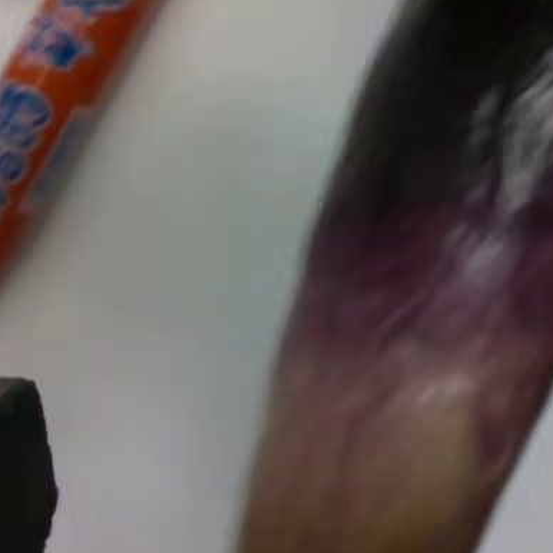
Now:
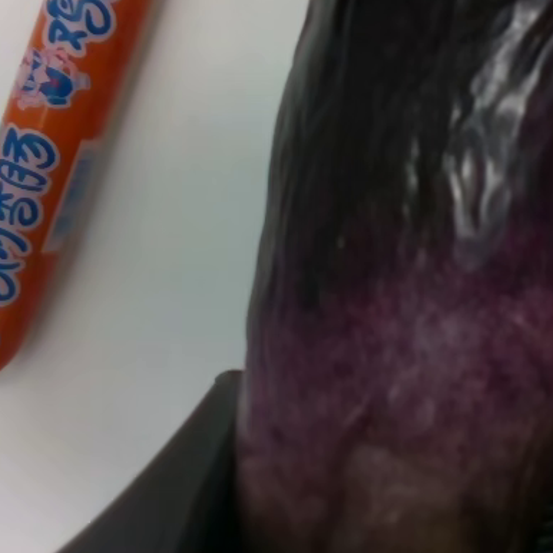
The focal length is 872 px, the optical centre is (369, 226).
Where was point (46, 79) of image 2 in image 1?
[53, 41]
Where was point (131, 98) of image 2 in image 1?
[126, 73]
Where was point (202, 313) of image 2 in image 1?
[166, 290]
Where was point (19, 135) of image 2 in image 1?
[17, 91]
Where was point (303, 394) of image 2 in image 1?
moved
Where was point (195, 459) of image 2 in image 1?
on the gripper
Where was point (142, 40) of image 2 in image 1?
[146, 20]
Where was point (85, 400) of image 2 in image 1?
[35, 365]
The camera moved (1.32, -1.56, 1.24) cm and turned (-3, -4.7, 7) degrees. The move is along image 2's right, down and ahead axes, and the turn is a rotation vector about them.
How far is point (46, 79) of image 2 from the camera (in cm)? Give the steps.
Same point in image 1: (53, 41)
Lens distortion: small
Without the rotation = (53, 41) rotated by (3, 4.7, -7) degrees = (106, 34)
Shift in x = 106 - 46 = 60 px
Pixels from centre = 106 - 369 = -263 px
Depth = (focal length · move right - pixels from centre · move ahead) / shift = (872 · 1.32 - (-263) · 1.24) / 60 = (1151.04 - (-326.12)) / 60 = 1477.16 / 60 = 24.6 cm
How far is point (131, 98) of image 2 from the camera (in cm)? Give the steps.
Same point in image 1: (126, 73)
Lens distortion: small
Without the rotation = (126, 73) rotated by (3, 4.7, -7) degrees = (180, 55)
Shift in x = 180 - 131 = 49 px
Pixels from centre = 180 - 369 = -189 px
Depth = (focal length · move right - pixels from centre · move ahead) / shift = (872 · 1.32 - (-189) · 1.24) / 49 = (1151.04 - (-234.36)) / 49 = 1385.4 / 49 = 28.3 cm
